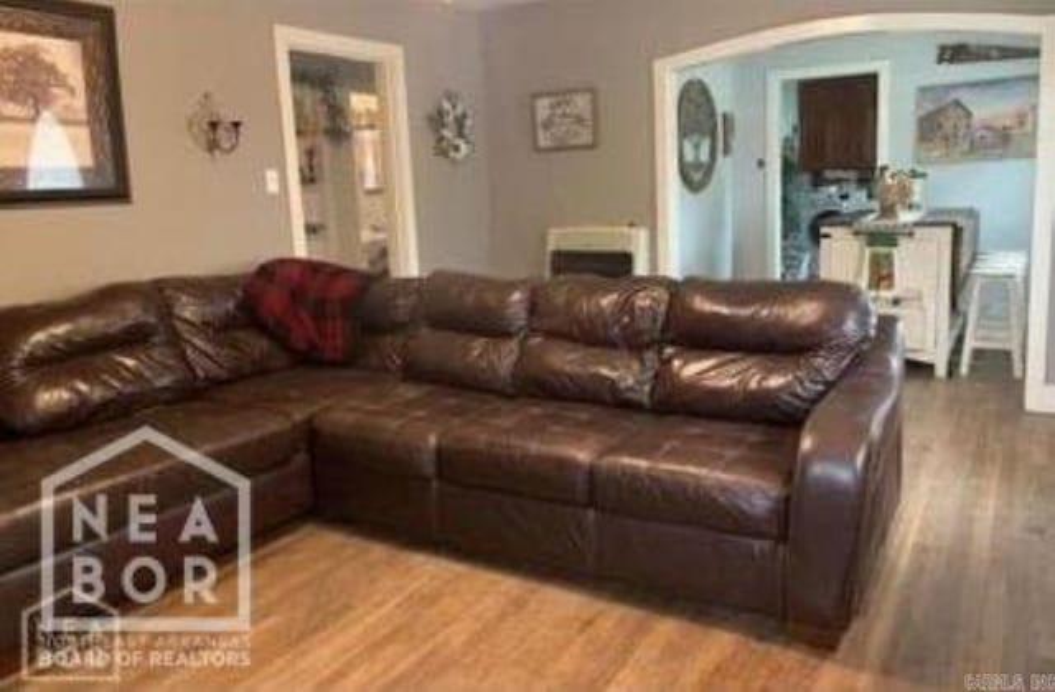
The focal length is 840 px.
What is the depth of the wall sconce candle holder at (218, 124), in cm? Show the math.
Endpoints: (191, 109), (237, 148)
Actual span ~ 29.3 cm
Span in pixels = sqrt((237 - 191)**2 + (148 - 109)**2) = 60 px
Distance = focal length * actual span / span in pixels = 840 * 29.3 / 60 = 410.2 cm
